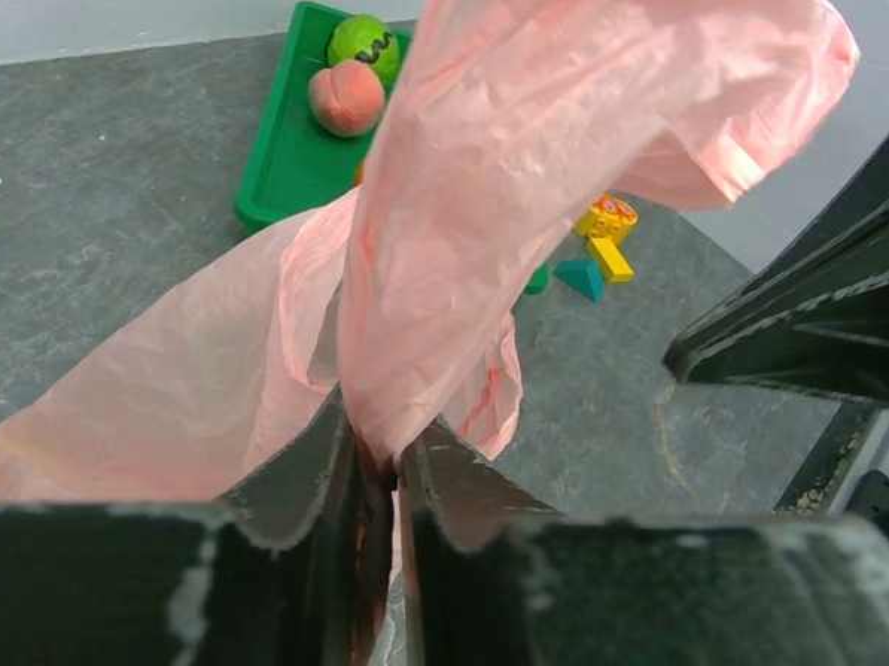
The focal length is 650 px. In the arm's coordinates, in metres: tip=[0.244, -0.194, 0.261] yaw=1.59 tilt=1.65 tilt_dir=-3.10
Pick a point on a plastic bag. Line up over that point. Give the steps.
Plastic bag: pixel (594, 55)
Spot straight below the gripper: (380, 390)
Offset right in the picture ≈ 0.010 m
Offset up in the picture ≈ 0.001 m
Picture right, in the arm's axes = (cos(yaw), sin(yaw)) = (cos(1.59), sin(1.59)) = (-0.019, 1.000)
Picture up, in the arm's axes = (-sin(yaw), cos(yaw)) = (-1.000, -0.019)
Move = offset right × picture right + offset up × picture up = 0.010 × (-0.019, 1.000) + 0.001 × (-1.000, -0.019) = (-0.001, 0.010) m
Goal = tip + move = (0.244, -0.194) + (-0.001, 0.010) = (0.243, -0.184) m
Distance to move = √((-0.001)² + 0.010²) = 0.010 m
Lined up before the move (within 0.02 m)? 0.010 < 0.02, so yes
